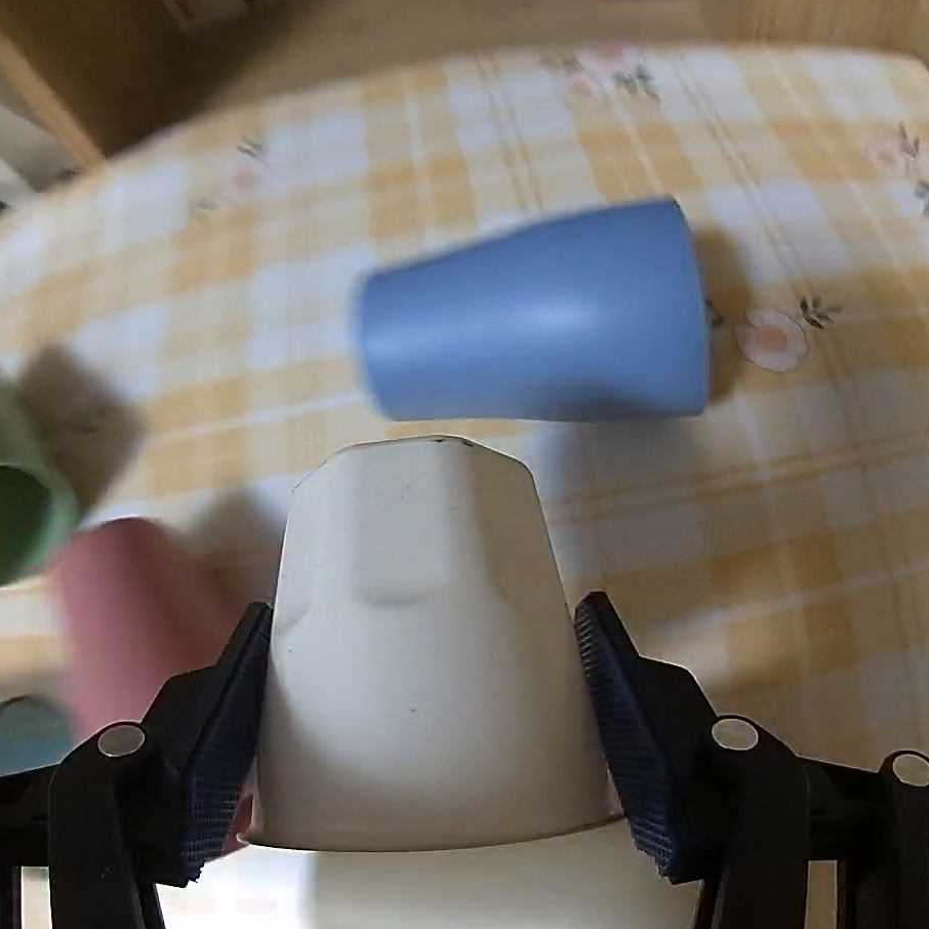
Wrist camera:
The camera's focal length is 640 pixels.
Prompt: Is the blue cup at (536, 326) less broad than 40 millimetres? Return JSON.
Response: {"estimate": false}

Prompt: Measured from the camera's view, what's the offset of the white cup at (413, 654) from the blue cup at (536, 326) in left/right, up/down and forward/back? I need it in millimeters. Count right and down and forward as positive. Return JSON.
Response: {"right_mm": -34, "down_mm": 65, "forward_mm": -93}

